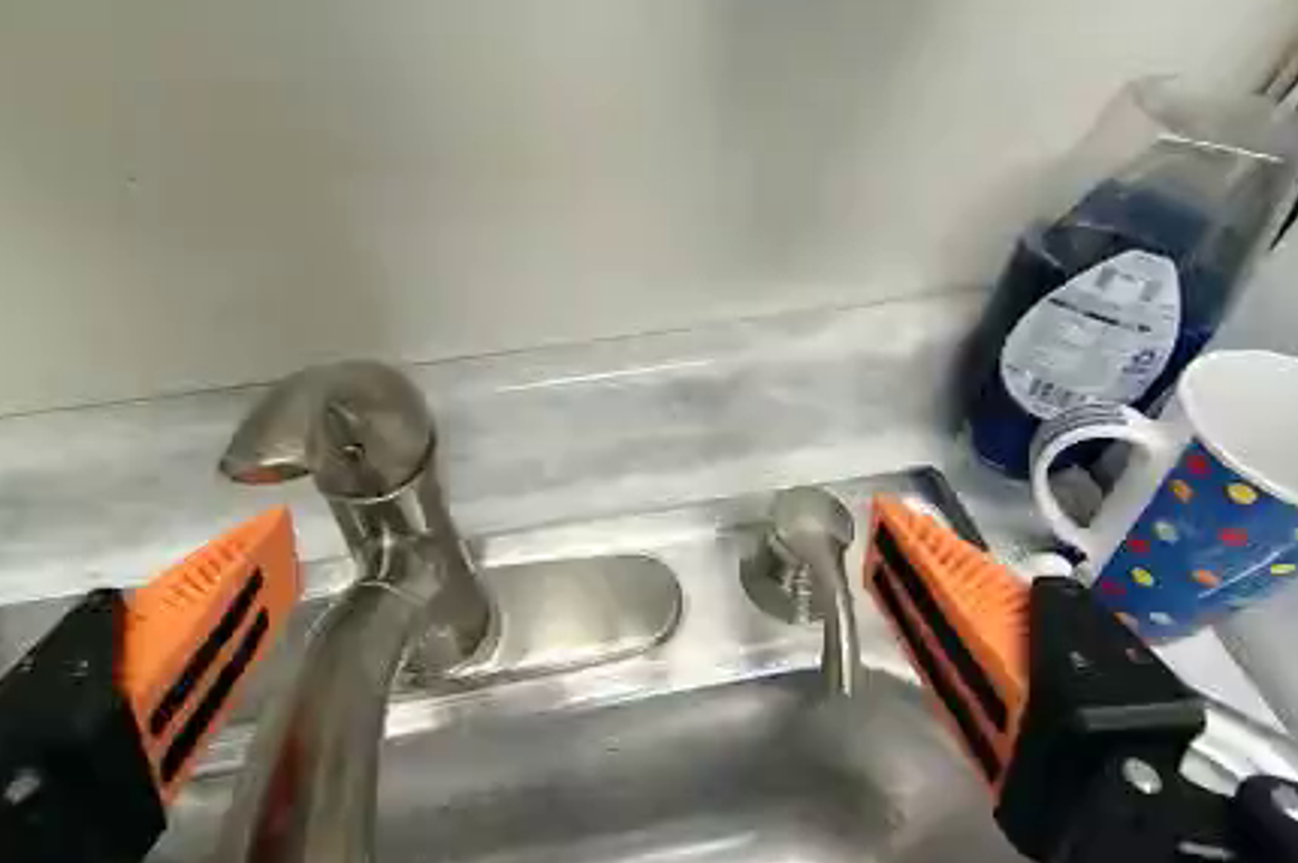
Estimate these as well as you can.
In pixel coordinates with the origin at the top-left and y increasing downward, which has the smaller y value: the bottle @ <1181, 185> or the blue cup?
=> the bottle
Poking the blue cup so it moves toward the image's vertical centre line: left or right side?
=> right
